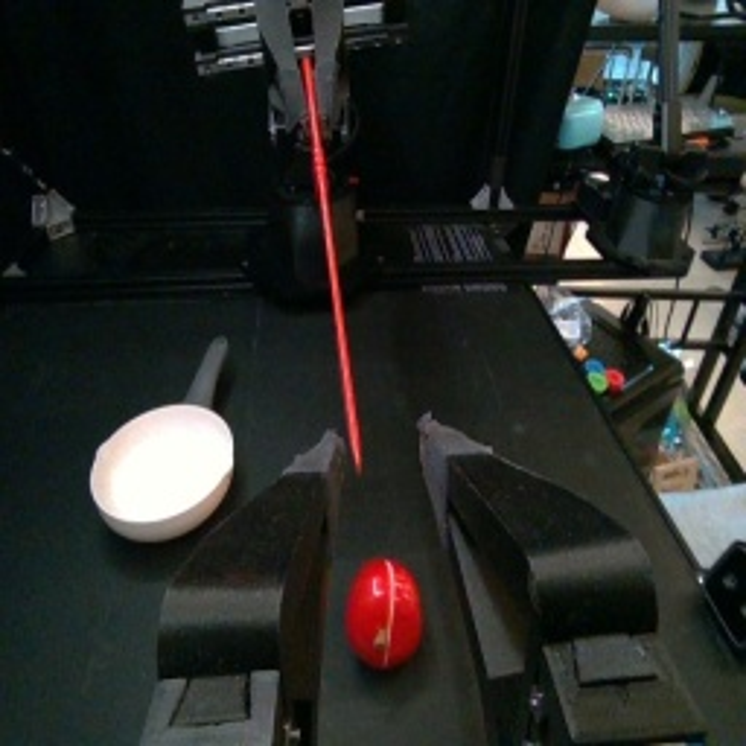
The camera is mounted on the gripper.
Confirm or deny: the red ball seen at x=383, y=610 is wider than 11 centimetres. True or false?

false

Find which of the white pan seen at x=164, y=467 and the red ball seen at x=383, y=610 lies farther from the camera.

white pan

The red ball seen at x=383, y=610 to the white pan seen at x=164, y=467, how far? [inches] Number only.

9.5

